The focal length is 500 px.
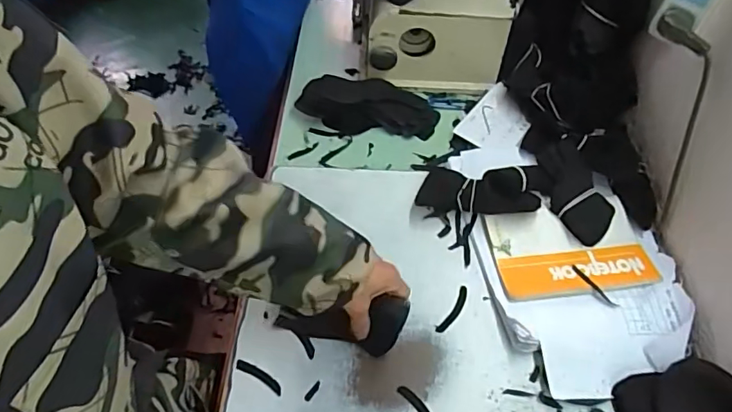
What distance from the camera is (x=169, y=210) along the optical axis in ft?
1.40

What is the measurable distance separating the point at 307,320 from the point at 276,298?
3.62 inches

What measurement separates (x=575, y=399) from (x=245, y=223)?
405 millimetres

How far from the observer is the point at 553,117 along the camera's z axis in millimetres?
750

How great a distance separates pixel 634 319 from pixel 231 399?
0.48 meters

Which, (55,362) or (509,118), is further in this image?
(509,118)

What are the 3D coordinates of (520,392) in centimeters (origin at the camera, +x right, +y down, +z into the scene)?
(17.5, 21.0, 56.6)

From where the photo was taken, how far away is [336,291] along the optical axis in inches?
19.59

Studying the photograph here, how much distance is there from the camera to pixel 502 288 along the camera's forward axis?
2.045ft

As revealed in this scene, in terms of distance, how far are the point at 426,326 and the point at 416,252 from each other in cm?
10.4

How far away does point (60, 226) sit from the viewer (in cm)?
26.9

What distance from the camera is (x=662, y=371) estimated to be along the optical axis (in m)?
0.56

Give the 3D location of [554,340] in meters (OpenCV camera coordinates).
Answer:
(0.222, 0.157, 0.581)

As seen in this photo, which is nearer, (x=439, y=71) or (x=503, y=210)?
(x=503, y=210)

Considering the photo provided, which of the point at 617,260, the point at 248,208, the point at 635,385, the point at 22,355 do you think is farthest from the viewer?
the point at 617,260

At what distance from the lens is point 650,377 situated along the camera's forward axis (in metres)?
0.55

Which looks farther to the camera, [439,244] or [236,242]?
[439,244]

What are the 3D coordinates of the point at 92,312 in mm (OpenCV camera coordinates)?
(-151, 59, 290)

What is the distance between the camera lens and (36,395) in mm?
258

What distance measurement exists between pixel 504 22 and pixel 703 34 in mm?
287

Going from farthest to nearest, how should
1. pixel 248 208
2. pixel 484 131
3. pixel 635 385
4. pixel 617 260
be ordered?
1. pixel 484 131
2. pixel 617 260
3. pixel 635 385
4. pixel 248 208

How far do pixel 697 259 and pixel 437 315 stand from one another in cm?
33.3

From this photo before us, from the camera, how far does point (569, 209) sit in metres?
0.67
